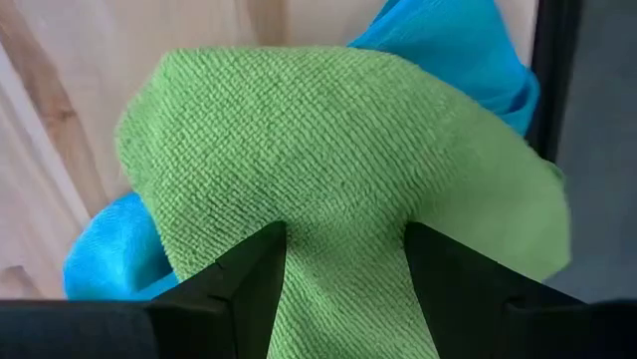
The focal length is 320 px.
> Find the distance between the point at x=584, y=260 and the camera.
21.9 cm
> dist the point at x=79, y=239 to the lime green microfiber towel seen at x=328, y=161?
14.1 cm
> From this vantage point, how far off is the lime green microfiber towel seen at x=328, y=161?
10.0 cm
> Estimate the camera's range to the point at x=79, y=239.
15.9 cm
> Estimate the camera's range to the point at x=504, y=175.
11.4 cm
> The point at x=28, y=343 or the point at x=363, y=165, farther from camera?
The point at x=363, y=165
